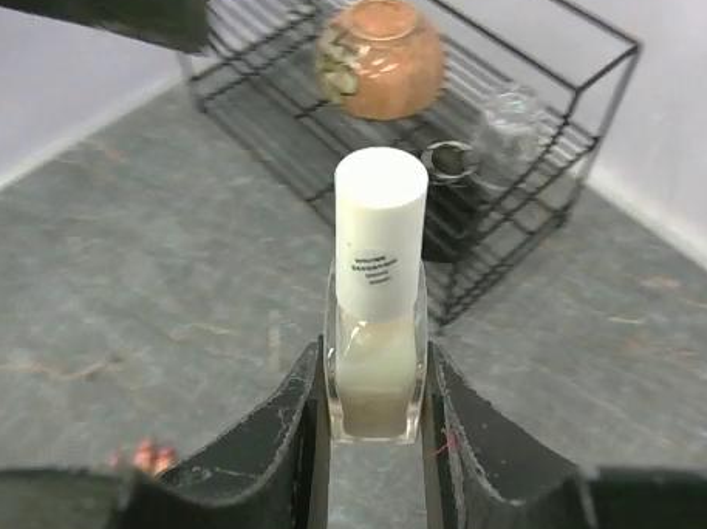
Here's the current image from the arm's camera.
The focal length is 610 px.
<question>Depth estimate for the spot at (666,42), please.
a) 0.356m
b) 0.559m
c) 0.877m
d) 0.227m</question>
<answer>b) 0.559m</answer>
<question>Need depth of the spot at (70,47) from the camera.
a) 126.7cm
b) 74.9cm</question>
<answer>b) 74.9cm</answer>
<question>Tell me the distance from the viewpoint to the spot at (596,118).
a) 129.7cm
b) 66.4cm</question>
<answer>b) 66.4cm</answer>
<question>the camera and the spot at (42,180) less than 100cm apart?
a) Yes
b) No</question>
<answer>a) Yes</answer>
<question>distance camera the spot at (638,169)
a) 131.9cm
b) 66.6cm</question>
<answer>b) 66.6cm</answer>
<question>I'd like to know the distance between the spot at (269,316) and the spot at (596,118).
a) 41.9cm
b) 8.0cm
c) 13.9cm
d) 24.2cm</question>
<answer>a) 41.9cm</answer>
